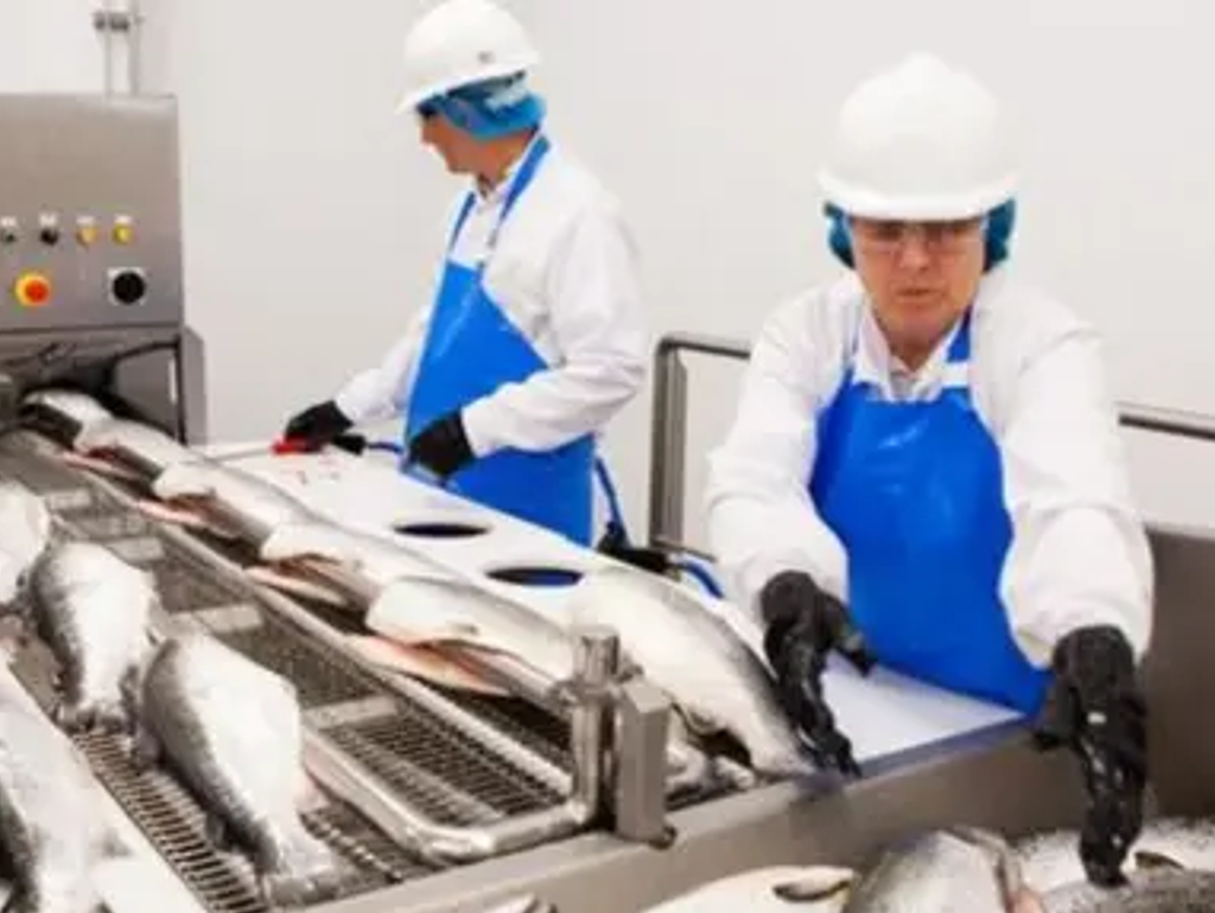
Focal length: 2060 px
Could you tell me the width of the worker in white hard hat @ <943, 456>?
Answer: 1.8ft
Please tell me whether the black rubber glove @ <1102, 742> or the worker in white hard hat @ <943, 456> is farther from the camera.
Answer: The worker in white hard hat
I'm wondering whether the white hard hat @ <920, 147> is less wide than 1ft.
Answer: Yes
How broad is the black rubber glove @ <1102, 742>?
Answer: 0.4ft
How far into the scene is the white hard hat @ <920, 147>, counting from the camera?
Answer: 8.4ft
distance from the black rubber glove @ <1102, 742> to the worker in white hard hat @ <943, 456>?
Answer: 2.0ft
